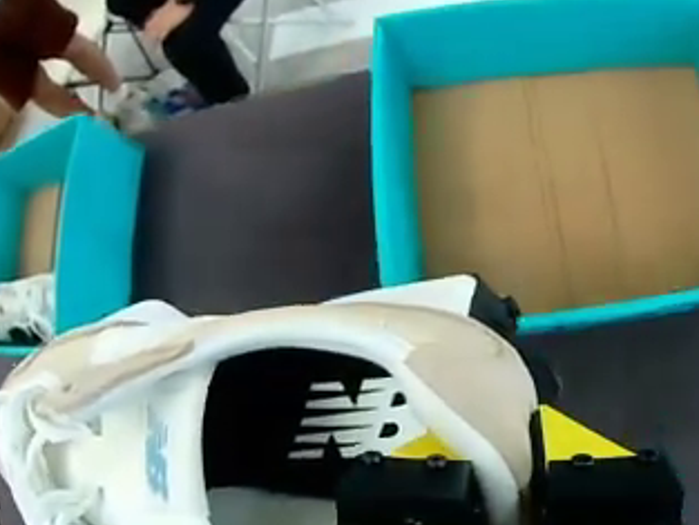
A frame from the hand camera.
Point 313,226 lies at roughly 0.537m from the camera.
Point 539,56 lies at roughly 0.445m from the camera.
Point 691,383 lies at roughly 0.369m from the camera.
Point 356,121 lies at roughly 0.548m from the camera.
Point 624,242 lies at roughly 0.415m from the camera.
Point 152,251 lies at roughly 0.615m from the camera.
